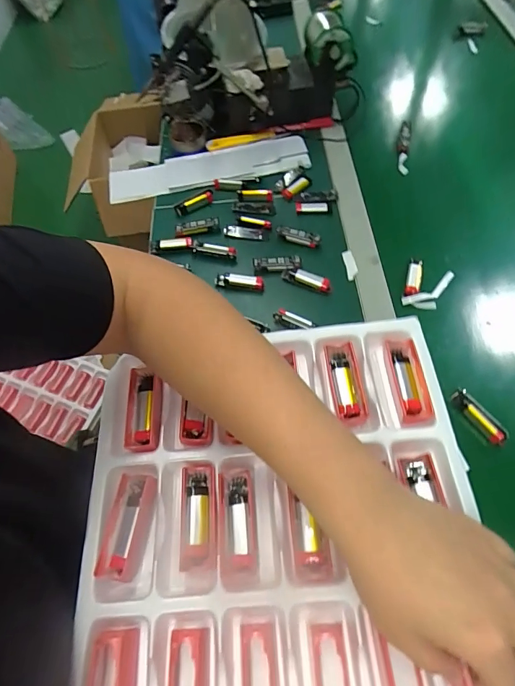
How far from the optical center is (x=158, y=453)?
0.36 m

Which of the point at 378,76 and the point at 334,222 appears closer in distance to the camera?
the point at 334,222

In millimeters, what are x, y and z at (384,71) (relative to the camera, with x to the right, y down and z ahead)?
(323, -692, 1029)

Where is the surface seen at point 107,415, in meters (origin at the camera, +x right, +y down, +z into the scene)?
(-0.143, 0.069, 0.386)

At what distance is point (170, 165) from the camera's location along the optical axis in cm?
72.9

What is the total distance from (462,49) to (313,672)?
1175mm

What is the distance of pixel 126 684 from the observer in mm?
291

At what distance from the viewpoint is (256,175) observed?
0.69 meters

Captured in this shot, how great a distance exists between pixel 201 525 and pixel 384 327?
9.87 inches

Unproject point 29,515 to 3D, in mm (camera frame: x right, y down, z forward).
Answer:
(-149, 113, 266)

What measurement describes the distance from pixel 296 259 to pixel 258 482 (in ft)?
1.07

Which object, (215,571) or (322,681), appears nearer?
(322,681)

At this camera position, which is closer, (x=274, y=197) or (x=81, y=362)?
(x=274, y=197)

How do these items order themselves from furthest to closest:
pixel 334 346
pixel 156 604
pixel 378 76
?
pixel 378 76 → pixel 334 346 → pixel 156 604

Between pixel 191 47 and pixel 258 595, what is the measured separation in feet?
2.29

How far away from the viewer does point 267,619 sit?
300 millimetres

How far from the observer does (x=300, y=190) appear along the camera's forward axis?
26.03 inches

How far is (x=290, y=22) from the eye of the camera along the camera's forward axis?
103.9cm

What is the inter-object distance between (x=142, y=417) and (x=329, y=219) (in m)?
0.41

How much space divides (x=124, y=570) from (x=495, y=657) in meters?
0.25

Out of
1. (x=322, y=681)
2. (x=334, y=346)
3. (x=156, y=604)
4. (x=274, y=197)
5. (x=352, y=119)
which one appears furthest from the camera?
(x=352, y=119)

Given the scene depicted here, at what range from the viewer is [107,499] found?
34.4cm

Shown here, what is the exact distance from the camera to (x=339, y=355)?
406 millimetres
